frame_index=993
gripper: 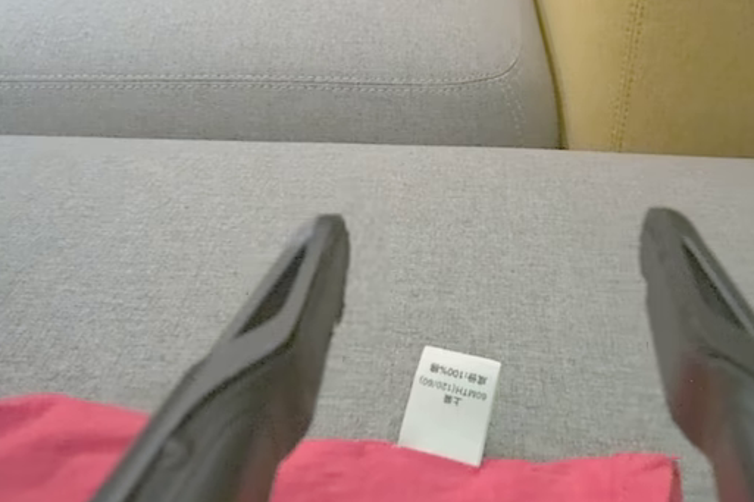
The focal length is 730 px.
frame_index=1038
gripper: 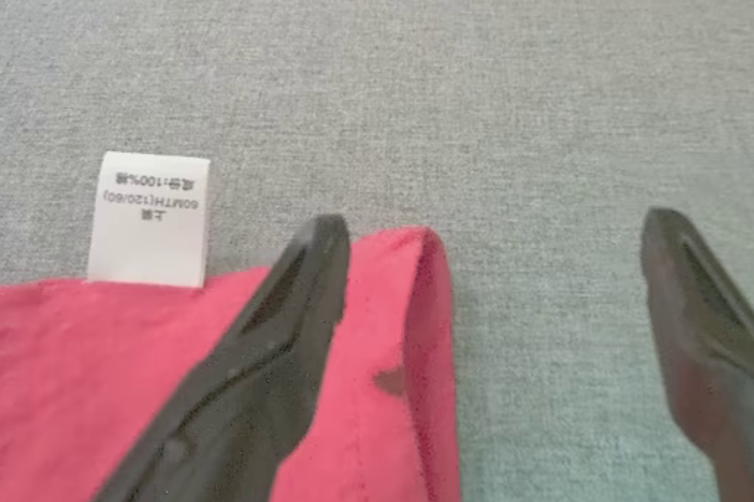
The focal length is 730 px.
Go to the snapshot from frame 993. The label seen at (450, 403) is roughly 0.028 meters across.
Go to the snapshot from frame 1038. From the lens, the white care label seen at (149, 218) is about 0.187 meters away.
